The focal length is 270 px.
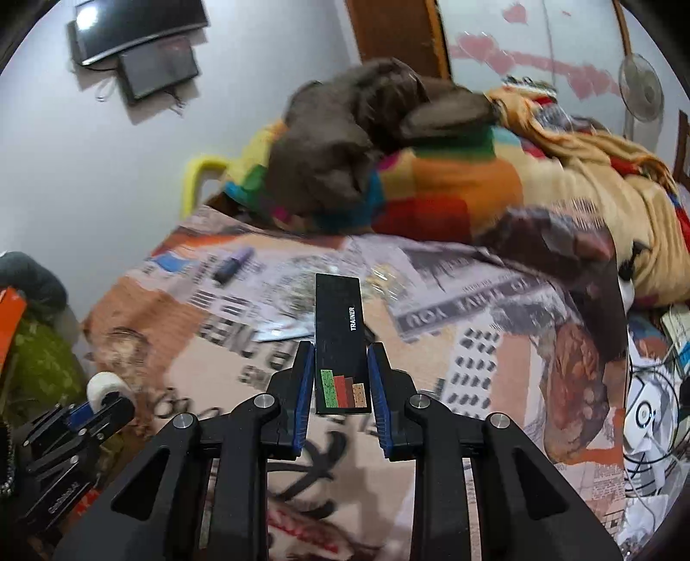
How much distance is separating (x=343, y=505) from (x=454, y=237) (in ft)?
1.266

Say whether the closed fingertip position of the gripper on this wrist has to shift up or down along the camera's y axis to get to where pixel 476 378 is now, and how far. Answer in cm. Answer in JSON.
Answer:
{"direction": "down", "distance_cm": 5.1}

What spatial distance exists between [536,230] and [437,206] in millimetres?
164

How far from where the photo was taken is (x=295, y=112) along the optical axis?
17.52 inches

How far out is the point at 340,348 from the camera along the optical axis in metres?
0.118

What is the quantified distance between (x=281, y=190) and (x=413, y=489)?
445 millimetres

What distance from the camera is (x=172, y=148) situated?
3.245 ft

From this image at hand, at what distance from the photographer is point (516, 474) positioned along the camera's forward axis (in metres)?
0.042

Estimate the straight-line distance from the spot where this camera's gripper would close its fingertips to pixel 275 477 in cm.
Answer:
16.4

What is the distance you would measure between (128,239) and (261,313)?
1.072m

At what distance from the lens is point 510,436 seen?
0.179 ft

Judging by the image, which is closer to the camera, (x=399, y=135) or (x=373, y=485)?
(x=373, y=485)

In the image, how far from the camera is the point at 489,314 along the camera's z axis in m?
0.256

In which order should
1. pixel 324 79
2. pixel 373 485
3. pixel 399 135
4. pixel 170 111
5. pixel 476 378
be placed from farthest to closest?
1. pixel 324 79
2. pixel 170 111
3. pixel 399 135
4. pixel 476 378
5. pixel 373 485

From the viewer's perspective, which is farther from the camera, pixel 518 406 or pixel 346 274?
pixel 346 274

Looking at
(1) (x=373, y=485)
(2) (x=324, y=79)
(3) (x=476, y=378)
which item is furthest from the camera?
(2) (x=324, y=79)

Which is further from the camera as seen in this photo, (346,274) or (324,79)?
(324,79)

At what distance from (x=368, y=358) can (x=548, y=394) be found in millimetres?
217

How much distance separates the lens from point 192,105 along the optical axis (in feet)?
3.243

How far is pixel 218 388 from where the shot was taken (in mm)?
273

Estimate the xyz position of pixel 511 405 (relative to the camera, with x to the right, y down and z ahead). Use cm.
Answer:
(15.8, 10.8, 18.5)

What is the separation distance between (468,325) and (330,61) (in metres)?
2.523

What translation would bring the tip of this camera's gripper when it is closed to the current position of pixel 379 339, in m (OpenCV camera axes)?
(0.044, 0.020, 0.144)

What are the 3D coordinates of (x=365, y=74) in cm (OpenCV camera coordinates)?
(5.9, -43.1, 41.5)

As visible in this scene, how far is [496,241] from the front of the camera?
0.345m

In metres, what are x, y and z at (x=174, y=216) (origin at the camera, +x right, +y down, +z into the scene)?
(-0.814, -0.345, 1.120)

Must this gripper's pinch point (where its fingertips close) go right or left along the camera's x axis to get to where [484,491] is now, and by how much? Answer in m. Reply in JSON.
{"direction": "right", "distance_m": 0.040}
